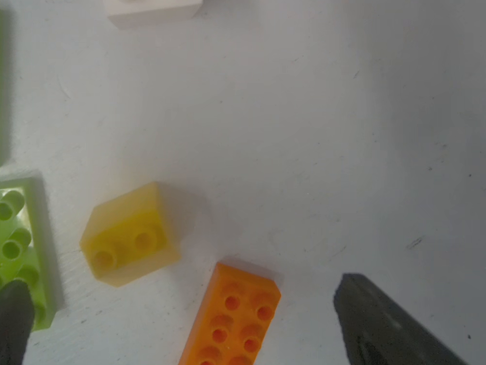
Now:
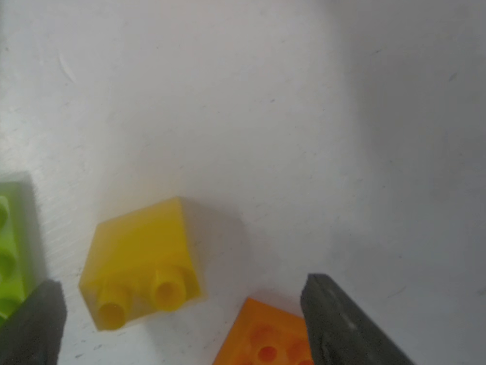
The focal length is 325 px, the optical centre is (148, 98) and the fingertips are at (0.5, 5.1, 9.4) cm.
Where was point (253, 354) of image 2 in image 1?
[221, 304]
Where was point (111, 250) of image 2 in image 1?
[104, 225]
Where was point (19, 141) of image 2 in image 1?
[31, 145]
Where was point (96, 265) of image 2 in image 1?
[93, 237]
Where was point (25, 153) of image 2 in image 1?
[36, 154]
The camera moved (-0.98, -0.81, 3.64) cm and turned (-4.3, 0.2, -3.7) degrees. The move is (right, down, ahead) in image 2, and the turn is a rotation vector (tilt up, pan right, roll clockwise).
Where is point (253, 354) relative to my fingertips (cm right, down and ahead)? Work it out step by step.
Match in image 1: (221, 304)
Lens distortion: small
With the camera's turn undone = (221, 304) rotated by (4.3, -0.2, 3.7) degrees = (205, 275)
Parallax in y = 275 - 354 = -79 px
Pixels from centre = 275 - 98 = 177 px
Depth = (focal length * move down - pixels from centre * move ahead) / parallax = (325 * (-0.81) - 177 * 3.64) / (-79) = (-263.25 - 644.28) / (-79) = -907.53 / (-79) = 11.5 cm
Right of the camera: about 3.7 cm
Down from the camera: about 8.4 cm
Offset = (right, down, depth) - fingertips = (3.7, 8.4, 11.5) - (0.5, 5.1, 9.4) = (3.2, 3.3, 2.1) cm
Between the fingers? no
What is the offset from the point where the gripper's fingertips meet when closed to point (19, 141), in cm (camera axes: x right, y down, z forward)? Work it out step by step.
Match in image 1: (31, 145)
Lens distortion: small, but non-square pixels can throw off triangulation
Estimated depth: about 10.8 cm
Right of the camera = (x - centre x) * depth / focal length = (19 - 148) * 10.8 / 325 = -4.3 cm
Down from the camera = (y - centre y) * depth / focal length = (141 - 98) * 10.8 / 325 = 1.4 cm
Offset = (right, down, depth) - fingertips = (-4.3, 1.4, 10.8) - (0.5, 5.1, 9.4) = (-4.8, -3.7, 1.4) cm
Between the fingers? no
